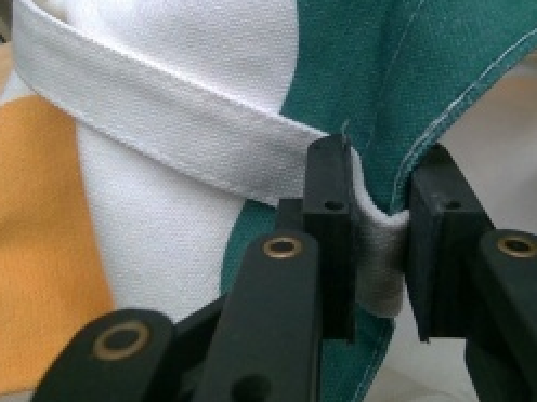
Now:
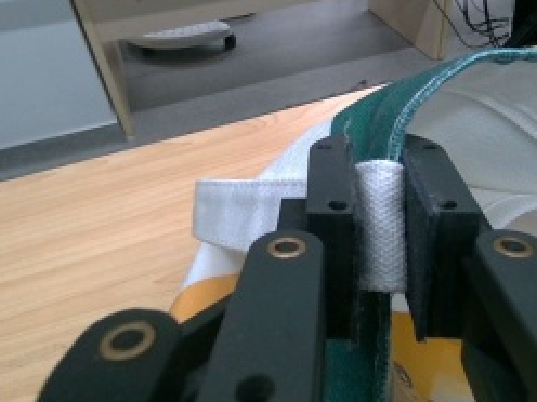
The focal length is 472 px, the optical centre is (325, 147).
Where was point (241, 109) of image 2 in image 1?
hidden
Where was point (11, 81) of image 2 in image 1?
out of view
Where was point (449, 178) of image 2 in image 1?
on the gripper
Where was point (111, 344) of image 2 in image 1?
on the gripper
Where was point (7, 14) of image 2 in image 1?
out of view
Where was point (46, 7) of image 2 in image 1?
out of view
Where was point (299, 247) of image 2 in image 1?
on the gripper
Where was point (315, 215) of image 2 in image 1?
on the gripper
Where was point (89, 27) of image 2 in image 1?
out of view
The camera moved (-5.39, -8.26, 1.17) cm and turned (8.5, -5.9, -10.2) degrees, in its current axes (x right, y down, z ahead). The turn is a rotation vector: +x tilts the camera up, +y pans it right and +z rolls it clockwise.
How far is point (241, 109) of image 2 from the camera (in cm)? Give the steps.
Match in image 1: hidden, so can't triangulate
Depth ≈ 162.1 cm
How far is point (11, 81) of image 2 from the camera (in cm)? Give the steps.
Match in image 1: out of view, so can't triangulate
Depth ≈ 128.5 cm
